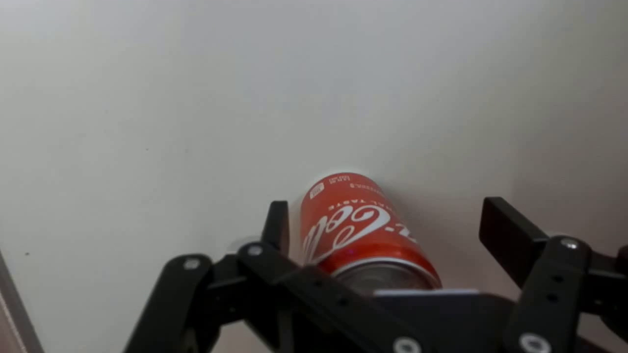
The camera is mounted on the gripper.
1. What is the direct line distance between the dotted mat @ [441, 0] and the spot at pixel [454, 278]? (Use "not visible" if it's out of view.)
not visible
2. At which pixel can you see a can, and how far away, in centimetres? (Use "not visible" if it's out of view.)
[351, 216], 16.4 centimetres
